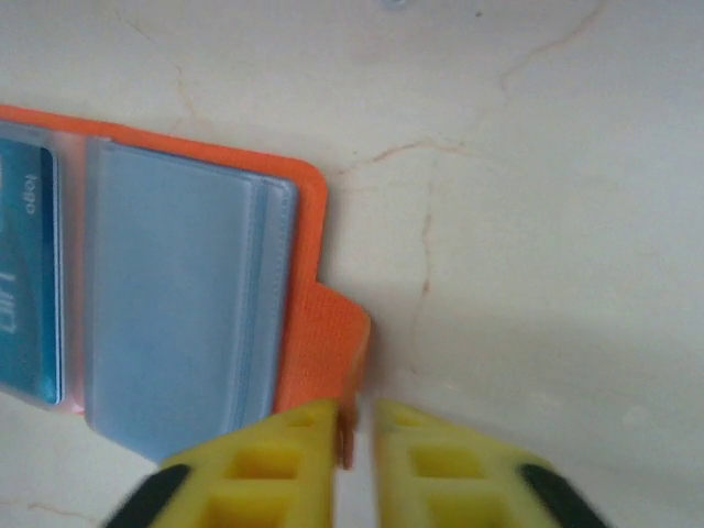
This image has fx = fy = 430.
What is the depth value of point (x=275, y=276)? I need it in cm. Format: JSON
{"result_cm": 11.2}
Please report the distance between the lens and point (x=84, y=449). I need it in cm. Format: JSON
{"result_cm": 16.6}
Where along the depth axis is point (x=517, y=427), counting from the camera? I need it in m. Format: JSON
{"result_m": 0.110}
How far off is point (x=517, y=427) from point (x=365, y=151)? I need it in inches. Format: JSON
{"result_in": 3.1}
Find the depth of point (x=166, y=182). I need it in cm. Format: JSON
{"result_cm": 11.5}
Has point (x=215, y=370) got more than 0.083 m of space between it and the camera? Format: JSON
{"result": true}
